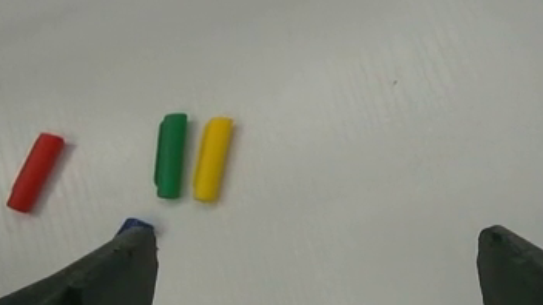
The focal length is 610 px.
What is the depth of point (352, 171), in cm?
29.6
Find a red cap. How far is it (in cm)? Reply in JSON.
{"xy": [36, 173], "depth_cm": 29.8}
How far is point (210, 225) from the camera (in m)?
0.295
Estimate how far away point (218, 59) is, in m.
0.311
